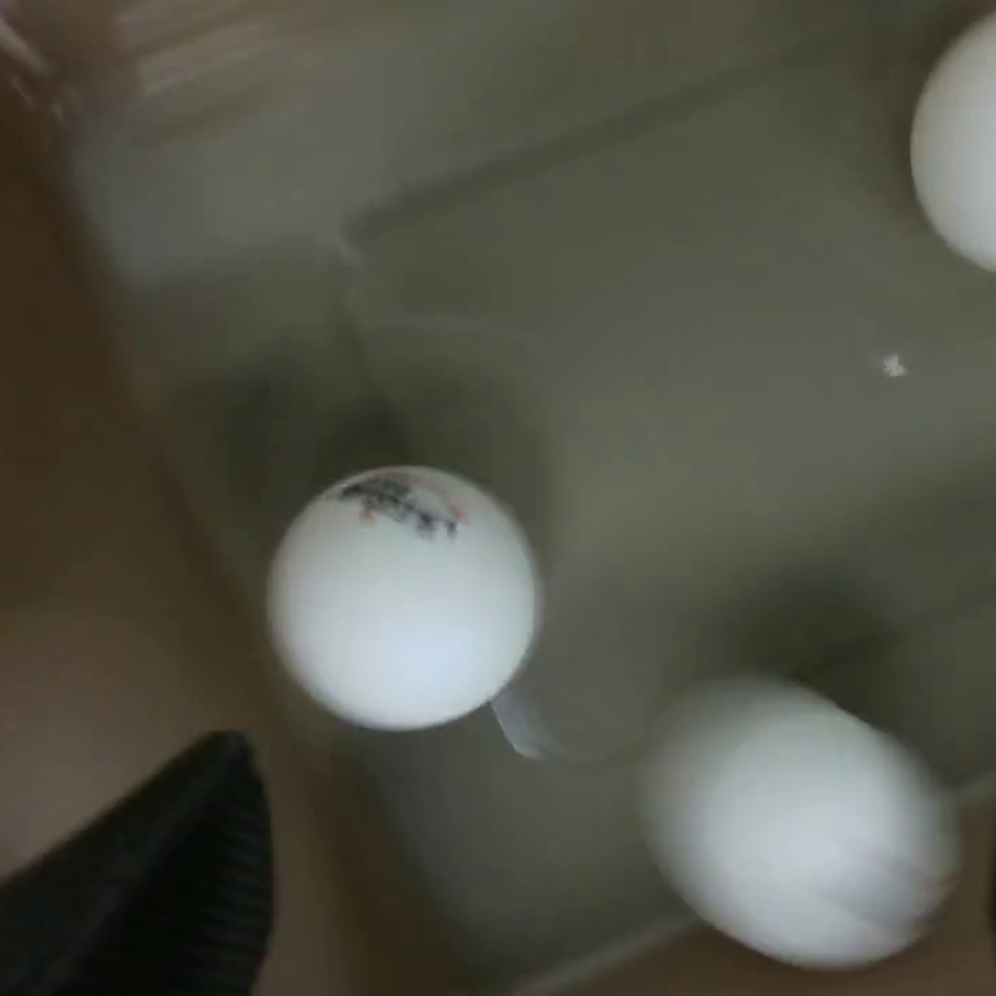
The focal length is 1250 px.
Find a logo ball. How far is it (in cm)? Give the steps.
Pixel: (403, 596)
Opposite edges: (267, 598), (538, 598)
Size in pixels = 538 - 267 = 271 px
Real size: about 3.9 cm
Depth = focal length * real size / size in pixels = 1250 * 3.9 / 271 = 18.0 cm
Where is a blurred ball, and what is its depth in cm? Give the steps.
Pixel: (796, 822)
Opposite edges: (656, 747), (936, 909)
Size in pixels = sqrt((936 - 656)^2 + (909 - 747)^2) = 323 px
Real size: about 5.3 cm
Depth = focal length * real size / size in pixels = 1250 * 5.3 / 323 = 20.5 cm
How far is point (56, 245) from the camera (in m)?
0.19
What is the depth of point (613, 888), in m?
0.22
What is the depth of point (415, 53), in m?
0.20
